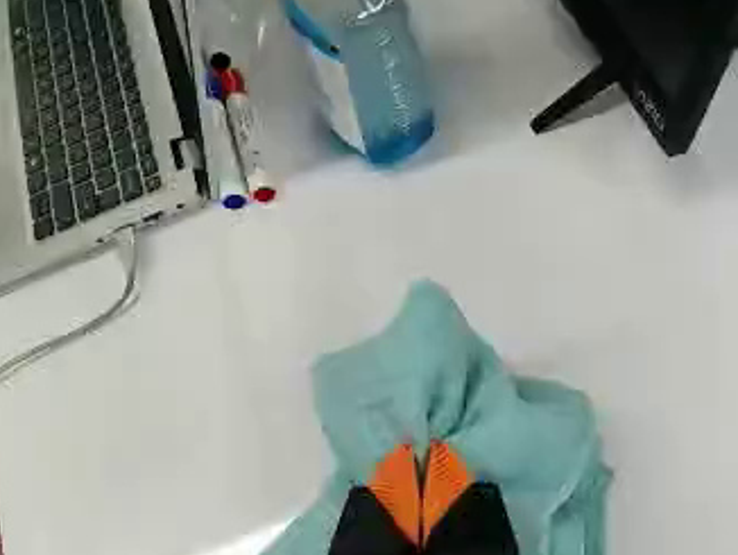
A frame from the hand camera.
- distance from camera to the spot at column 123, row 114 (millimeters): 454
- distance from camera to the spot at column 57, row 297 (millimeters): 408
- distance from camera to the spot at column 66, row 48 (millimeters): 506
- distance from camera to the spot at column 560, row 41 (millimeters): 410
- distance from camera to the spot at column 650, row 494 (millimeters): 258
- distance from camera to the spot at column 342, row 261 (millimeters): 368
